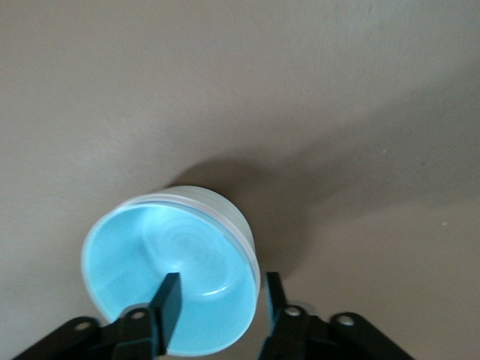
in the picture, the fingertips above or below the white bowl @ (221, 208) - below
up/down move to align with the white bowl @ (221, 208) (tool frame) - up by 4cm
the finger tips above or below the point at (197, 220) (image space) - below
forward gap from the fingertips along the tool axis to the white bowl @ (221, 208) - 4cm
